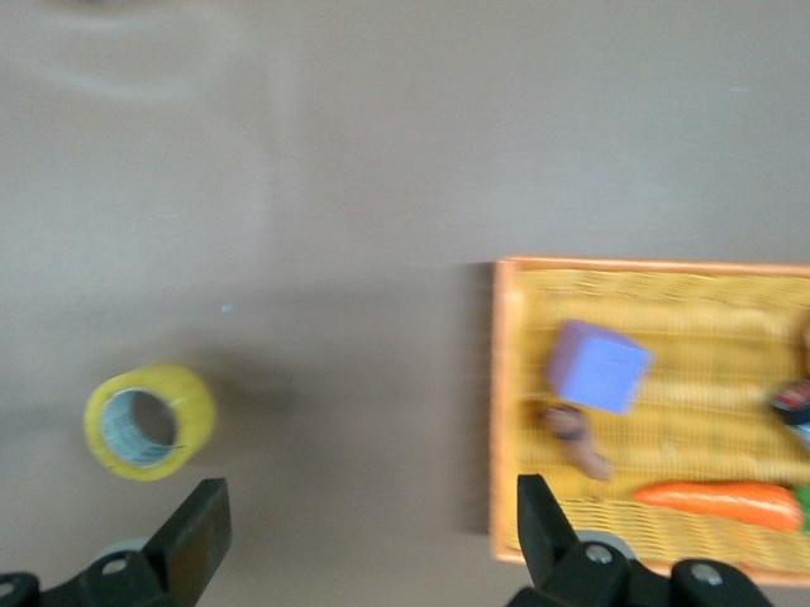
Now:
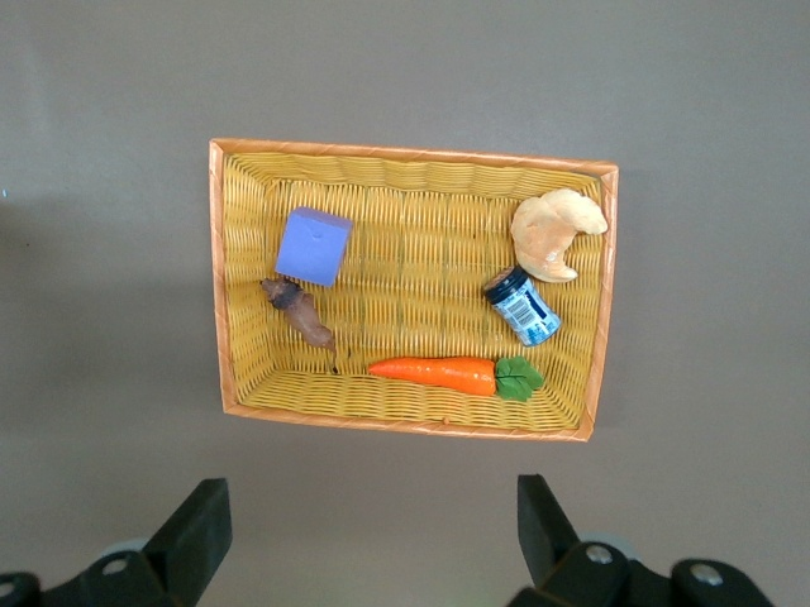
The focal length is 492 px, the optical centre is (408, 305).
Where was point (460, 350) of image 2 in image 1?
[739, 474]
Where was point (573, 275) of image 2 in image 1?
out of view
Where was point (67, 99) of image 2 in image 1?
[304, 207]
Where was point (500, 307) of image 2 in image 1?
[803, 429]
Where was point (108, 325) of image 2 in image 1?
[331, 449]
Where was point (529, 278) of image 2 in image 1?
out of view
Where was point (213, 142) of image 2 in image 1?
[511, 259]
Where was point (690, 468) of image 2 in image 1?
out of view
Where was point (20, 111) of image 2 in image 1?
[253, 222]
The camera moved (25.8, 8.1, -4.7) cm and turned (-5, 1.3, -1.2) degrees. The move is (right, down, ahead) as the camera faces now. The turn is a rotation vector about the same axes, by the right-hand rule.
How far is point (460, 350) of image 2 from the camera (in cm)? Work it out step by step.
In image 1: (739, 474)
Lens distortion: small
Corrected for the turn = (739, 474) rotated by (5, -1.3, 1.2) degrees = (712, 432)
Parallax in x = 712 - 460 = 252 px
Pixels from centre = 712 - 408 = 304 px
Depth = (focal length × move right - pixels from centre × move ahead) / parallax = (492 × 25.8 - 304 × (-4.7)) / 252 = (12693.6 - (-1428.8)) / 252 = 14122.4 / 252 = 56.0 cm
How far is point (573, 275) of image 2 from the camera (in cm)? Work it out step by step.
In image 1: out of view, so can't triangulate
Depth by eye ≈ 50.2 cm
